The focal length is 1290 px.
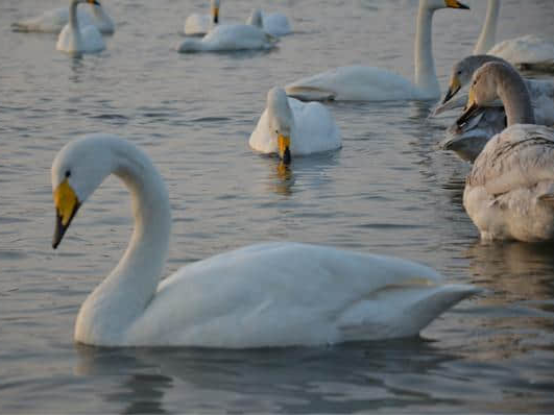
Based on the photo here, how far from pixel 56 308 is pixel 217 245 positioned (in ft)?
5.20

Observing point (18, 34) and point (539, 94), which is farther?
point (18, 34)

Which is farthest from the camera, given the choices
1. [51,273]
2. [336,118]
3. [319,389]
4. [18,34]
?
[18,34]

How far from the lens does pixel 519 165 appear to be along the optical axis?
7.67 meters

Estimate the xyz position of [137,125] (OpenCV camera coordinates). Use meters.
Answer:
(-1.43, -0.84, 13.18)

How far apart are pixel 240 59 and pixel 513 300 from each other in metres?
13.4

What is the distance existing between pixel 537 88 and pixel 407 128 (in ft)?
7.86

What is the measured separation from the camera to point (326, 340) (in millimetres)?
5959

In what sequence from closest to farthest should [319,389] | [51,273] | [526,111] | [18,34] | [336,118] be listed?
[319,389] < [51,273] < [526,111] < [336,118] < [18,34]

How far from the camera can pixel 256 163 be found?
443 inches

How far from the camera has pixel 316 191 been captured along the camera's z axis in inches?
391

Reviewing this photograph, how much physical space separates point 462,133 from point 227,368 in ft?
15.3

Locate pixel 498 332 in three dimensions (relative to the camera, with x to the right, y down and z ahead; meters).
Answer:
(1.06, 0.60, 6.21)

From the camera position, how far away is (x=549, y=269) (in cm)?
741

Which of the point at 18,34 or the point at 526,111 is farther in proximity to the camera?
the point at 18,34

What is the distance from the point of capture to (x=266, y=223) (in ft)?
28.7

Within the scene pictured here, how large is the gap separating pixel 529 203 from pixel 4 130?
6.75 m

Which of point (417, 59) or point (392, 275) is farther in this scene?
point (417, 59)

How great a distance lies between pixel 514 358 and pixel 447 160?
5.51 m

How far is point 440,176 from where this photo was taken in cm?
1039

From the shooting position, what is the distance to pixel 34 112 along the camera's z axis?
1409cm

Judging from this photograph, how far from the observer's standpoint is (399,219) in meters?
8.79

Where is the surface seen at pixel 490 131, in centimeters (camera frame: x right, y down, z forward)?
(165, -58, 996)
